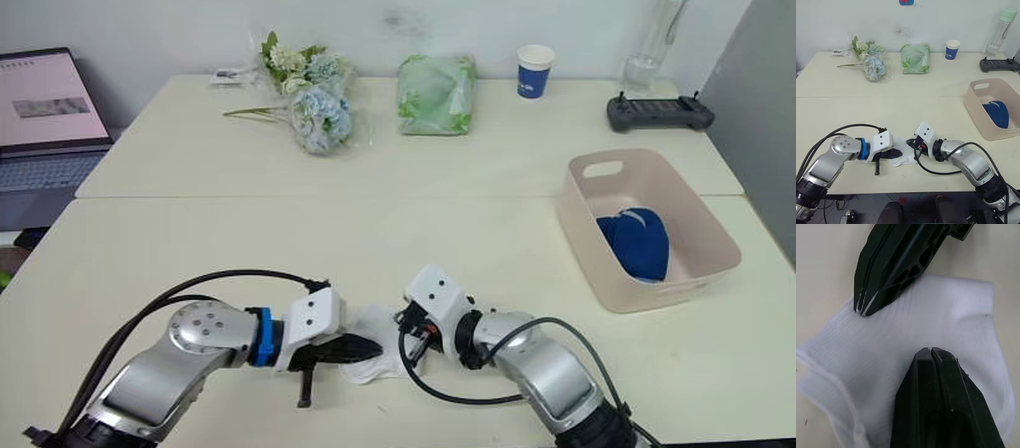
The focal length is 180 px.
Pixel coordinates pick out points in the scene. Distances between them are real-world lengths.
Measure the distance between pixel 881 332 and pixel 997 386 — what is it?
6.6 cm

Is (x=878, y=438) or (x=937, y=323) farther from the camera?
(x=937, y=323)

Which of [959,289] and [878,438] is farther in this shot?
[959,289]

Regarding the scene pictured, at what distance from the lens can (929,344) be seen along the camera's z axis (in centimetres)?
10.2

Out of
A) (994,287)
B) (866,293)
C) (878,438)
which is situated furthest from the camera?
(994,287)

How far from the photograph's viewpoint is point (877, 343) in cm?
9.3

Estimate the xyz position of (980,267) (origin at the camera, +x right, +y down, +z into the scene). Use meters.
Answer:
(0.052, -0.049, 0.130)

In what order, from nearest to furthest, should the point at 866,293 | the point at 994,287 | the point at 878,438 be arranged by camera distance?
the point at 878,438, the point at 866,293, the point at 994,287

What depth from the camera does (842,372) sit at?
0.080 metres

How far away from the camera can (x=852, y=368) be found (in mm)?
82

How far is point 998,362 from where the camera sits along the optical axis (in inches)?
3.94

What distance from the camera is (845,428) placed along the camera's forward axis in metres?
0.073

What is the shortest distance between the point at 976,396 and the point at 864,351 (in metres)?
0.053

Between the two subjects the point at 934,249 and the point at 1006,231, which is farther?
the point at 1006,231

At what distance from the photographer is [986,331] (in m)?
0.107

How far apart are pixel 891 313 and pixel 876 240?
36mm

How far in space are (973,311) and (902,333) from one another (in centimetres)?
4.5

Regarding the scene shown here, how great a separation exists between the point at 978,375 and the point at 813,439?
0.085m

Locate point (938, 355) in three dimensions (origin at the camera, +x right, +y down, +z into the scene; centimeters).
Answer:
(1.3, 0.8, 7.9)

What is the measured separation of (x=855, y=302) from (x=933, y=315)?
4.3 cm

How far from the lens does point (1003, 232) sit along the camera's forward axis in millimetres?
147

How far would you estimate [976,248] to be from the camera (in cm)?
13.8

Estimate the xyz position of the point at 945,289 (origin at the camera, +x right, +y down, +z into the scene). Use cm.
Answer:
(2.3, -2.8, 11.1)
